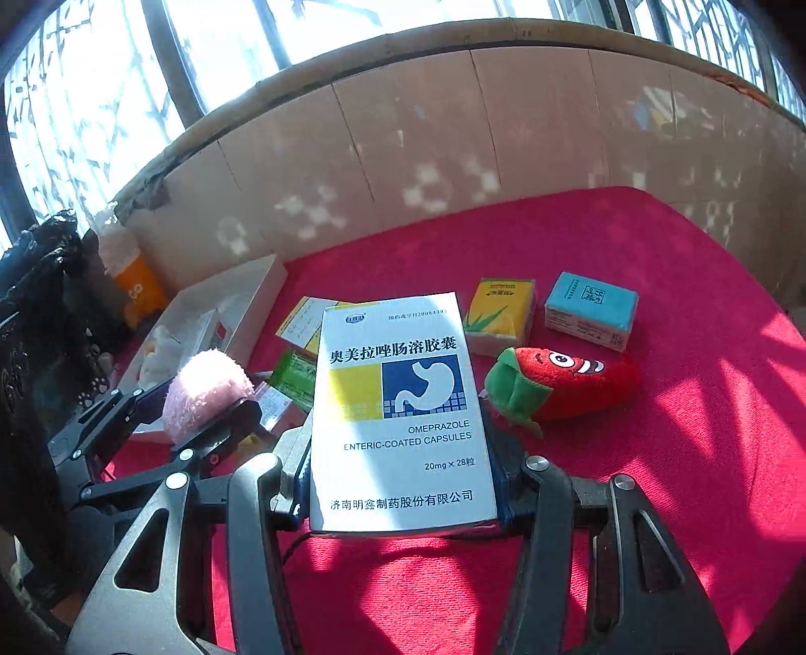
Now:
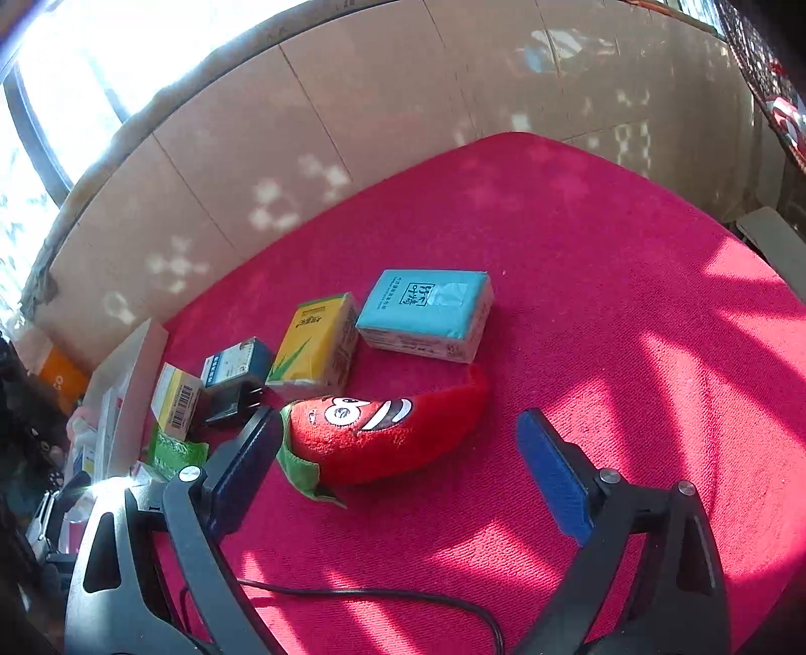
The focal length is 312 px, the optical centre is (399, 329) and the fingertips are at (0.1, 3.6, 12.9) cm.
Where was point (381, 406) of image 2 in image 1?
[583, 361]
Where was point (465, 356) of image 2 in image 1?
[621, 346]
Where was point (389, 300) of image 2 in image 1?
[573, 293]
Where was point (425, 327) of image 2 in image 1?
[601, 318]
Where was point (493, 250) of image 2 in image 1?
[629, 279]
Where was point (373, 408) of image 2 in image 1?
[580, 361]
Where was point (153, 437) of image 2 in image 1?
[283, 362]
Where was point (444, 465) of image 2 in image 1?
[608, 416]
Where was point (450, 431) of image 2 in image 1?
[620, 390]
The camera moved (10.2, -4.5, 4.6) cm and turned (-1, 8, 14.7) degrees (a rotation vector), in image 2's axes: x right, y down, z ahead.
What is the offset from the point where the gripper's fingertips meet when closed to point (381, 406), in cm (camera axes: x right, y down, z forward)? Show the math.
Same point in image 1: (583, 361)
Lens distortion: too large to triangulate
Depth ≈ 13.9 cm
Right of the camera = (x − centre x) × depth ÷ focal length = (381 − 399) × 13.9 ÷ 312 = -0.8 cm
Down from the camera = (y − centre y) × depth ÷ focal length = (406 − 329) × 13.9 ÷ 312 = 3.4 cm
From the fingertips = (right, down, depth) − fingertips = (-0.8, 3.4, 13.9) − (0.1, 3.6, 12.9) = (-0.9, -0.2, 1.0) cm
Between the fingers? maybe
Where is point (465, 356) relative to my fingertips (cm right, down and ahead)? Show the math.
Same point in image 1: (621, 346)
Lens distortion: too large to triangulate
Depth ≈ 16.5 cm
Right of the camera = (x − centre x) × depth ÷ focal length = (465 − 399) × 16.5 ÷ 312 = 3.5 cm
Down from the camera = (y − centre y) × depth ÷ focal length = (356 − 329) × 16.5 ÷ 312 = 1.4 cm
From the fingertips = (right, down, depth) − fingertips = (3.5, 1.4, 16.5) − (0.1, 3.6, 12.9) = (3.4, -2.2, 3.6) cm
Between the fingers? no
